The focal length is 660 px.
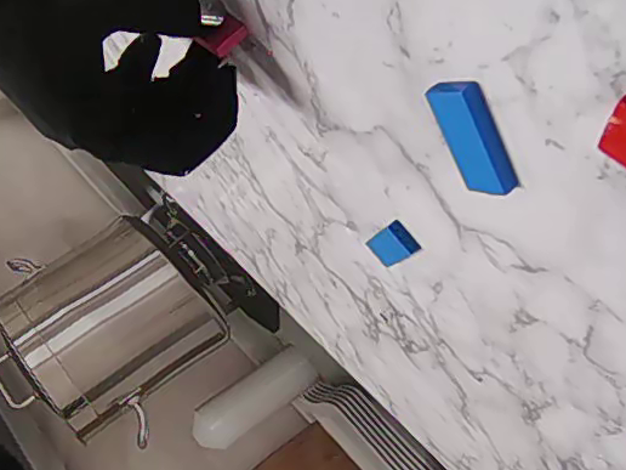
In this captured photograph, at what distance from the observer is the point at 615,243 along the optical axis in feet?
0.764

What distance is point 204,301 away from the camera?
0.859 meters

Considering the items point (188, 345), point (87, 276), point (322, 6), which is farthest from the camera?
point (87, 276)

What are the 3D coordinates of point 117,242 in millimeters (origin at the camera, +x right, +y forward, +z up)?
(-282, 934, -11)

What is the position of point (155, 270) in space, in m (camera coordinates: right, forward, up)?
(-0.217, 0.896, -0.049)

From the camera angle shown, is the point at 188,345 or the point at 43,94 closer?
the point at 43,94

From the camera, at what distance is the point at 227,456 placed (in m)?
0.732

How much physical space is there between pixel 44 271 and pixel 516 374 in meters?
0.729

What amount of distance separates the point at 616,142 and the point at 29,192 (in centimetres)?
95.3

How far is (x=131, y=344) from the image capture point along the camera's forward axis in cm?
82.3

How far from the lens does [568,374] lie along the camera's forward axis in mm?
321

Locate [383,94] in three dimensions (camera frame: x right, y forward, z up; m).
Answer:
(0.028, 0.286, 0.056)

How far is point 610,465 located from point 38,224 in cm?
84.1

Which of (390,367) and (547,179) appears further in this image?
(390,367)

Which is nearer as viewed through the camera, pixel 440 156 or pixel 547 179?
pixel 547 179

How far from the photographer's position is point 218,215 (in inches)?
28.16

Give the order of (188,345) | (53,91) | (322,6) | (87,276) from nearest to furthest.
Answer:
(322,6), (53,91), (188,345), (87,276)

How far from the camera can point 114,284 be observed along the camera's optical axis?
0.882m

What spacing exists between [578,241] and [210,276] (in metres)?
0.676

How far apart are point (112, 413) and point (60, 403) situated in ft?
0.232

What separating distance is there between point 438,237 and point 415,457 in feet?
1.466

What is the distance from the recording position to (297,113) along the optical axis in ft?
1.214

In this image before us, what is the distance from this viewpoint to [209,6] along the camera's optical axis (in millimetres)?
352
